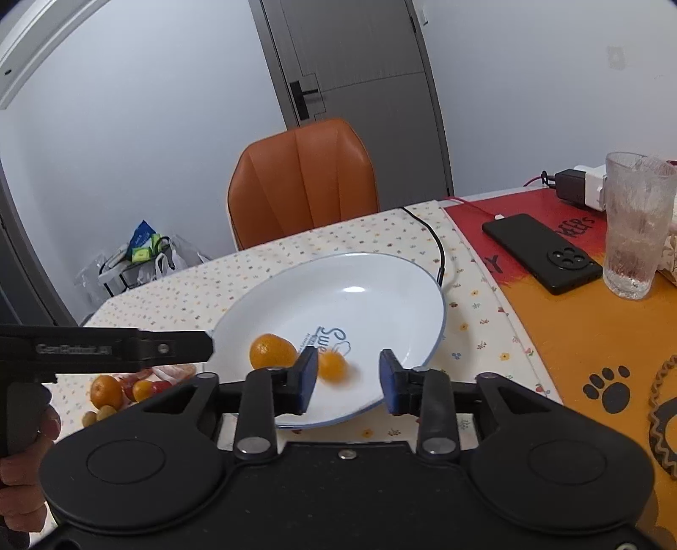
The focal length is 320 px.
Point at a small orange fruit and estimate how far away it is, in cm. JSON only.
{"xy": [333, 367], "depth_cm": 23.3}
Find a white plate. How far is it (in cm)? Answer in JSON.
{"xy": [381, 275], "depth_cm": 30.6}
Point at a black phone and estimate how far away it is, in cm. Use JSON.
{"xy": [542, 258], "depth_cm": 28.9}
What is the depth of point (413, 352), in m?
0.222
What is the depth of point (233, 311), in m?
0.304
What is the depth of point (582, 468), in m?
0.039
